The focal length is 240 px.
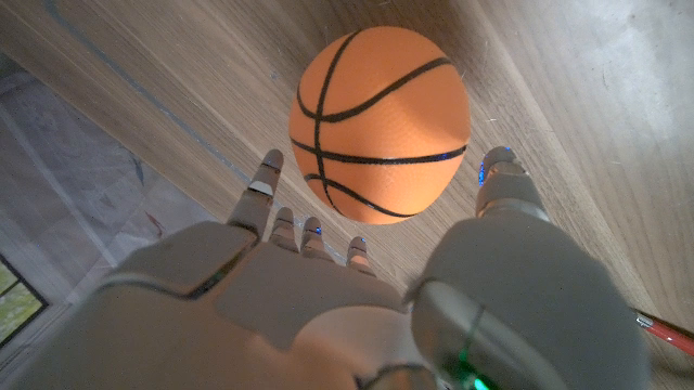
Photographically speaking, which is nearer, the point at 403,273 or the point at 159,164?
the point at 403,273

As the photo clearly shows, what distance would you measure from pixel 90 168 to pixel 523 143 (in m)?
0.73

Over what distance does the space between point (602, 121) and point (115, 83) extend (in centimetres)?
58.5

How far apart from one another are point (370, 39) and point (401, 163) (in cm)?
6.0

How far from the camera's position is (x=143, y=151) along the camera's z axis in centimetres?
50.0

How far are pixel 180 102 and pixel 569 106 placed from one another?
1.402 ft

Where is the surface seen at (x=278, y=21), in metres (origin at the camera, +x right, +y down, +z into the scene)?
(-0.062, -0.143, 0.204)

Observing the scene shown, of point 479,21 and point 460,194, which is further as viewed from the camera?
point 460,194

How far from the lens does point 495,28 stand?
15.2 cm

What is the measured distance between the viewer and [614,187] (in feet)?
0.61

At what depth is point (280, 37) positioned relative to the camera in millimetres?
214

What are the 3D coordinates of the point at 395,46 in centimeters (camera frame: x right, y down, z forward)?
(2.2, -7.1, 11.8)

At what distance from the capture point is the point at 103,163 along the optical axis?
50.6 centimetres

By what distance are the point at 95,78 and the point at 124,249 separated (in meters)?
0.29

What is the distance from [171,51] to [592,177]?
0.43m

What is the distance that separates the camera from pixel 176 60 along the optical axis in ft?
0.93

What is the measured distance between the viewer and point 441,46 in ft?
0.56

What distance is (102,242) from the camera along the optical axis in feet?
1.54

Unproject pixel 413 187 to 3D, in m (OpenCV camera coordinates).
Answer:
(0.034, -0.008, 0.132)

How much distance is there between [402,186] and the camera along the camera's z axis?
0.428ft

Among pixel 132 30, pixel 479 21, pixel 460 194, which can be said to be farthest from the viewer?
pixel 132 30

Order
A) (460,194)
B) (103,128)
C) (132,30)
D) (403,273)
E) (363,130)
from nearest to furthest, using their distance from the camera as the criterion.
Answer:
1. (363,130)
2. (460,194)
3. (132,30)
4. (403,273)
5. (103,128)

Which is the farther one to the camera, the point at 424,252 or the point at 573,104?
the point at 424,252
